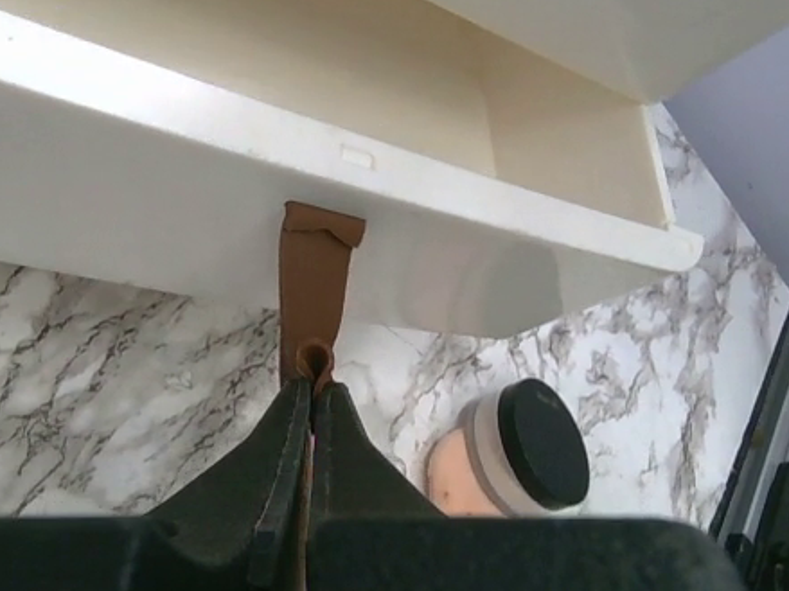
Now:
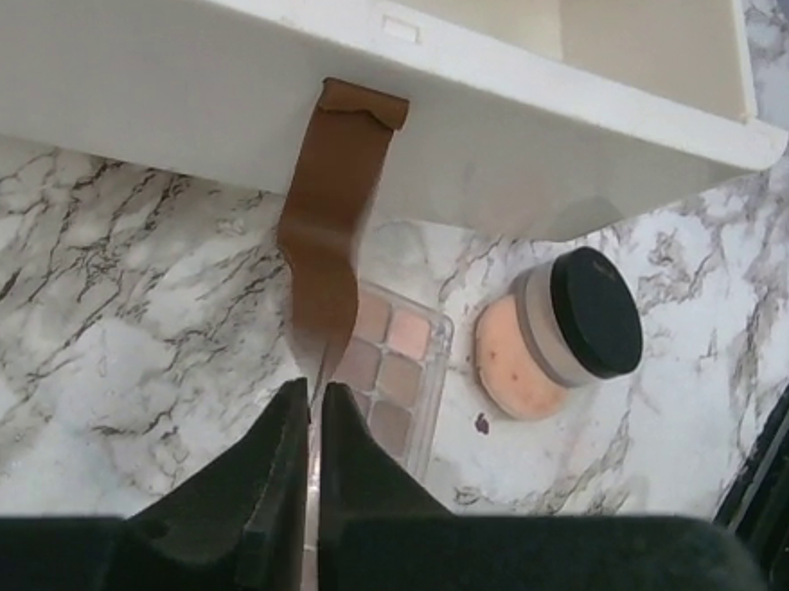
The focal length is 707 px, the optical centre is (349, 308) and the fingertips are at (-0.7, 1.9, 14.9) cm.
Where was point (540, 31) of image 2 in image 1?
[477, 165]
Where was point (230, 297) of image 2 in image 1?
[180, 455]
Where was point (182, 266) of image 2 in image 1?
[129, 427]
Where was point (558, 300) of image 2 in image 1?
[505, 434]
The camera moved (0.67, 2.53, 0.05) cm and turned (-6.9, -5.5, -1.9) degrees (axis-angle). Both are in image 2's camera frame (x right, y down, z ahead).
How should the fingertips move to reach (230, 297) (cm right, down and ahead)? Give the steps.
Same point in image 1: (180, 455)
Lens distortion: small
Without the rotation = (180, 455) rotated by (6.9, 5.5, 1.9) degrees = (249, 362)
Disparity in y = 362 - 297 = 65 px
Pixels from centre = 362 - 308 = 54 px
Depth = (focal length × move down - pixels from centre × move ahead) / disparity = (707 × 2.53 - 54 × 0.05) / 65 = (1788.71 - 2.7) / 65 = 1786.01 / 65 = 27.5 cm
Right of the camera = (x - centre x) × depth / focal length = (230 - 349) × 27.5 / 707 = -4.6 cm
Down from the camera = (y - centre y) × depth / focal length = (297 - 308) × 27.5 / 707 = -0.4 cm
Offset = (right, down, depth) - fingertips = (-4.6, -0.4, 27.5) - (-0.7, 1.9, 14.9) = (-3.9, -2.3, 12.6) cm
Would closing now pinch that exact spot? no
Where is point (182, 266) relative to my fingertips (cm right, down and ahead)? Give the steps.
Same point in image 1: (129, 427)
Lens distortion: small
Without the rotation = (129, 427) rotated by (6.9, 5.5, 1.9) degrees = (201, 333)
Disparity in y = 333 - 266 = 67 px
Pixels from centre = 333 - 308 = 25 px
Depth = (focal length × move down - pixels from centre × move ahead) / disparity = (707 × 2.53 - 25 × 0.05) / 67 = (1788.71 - 1.25) / 67 = 1787.46 / 67 = 26.7 cm
Right of the camera = (x - centre x) × depth / focal length = (182 - 349) × 26.7 / 707 = -6.3 cm
Down from the camera = (y - centre y) × depth / focal length = (266 - 308) × 26.7 / 707 = -1.6 cm
Offset = (right, down, depth) - fingertips = (-6.3, -1.6, 26.7) - (-0.7, 1.9, 14.9) = (-5.6, -3.5, 11.8) cm
Would closing now pinch that exact spot? no
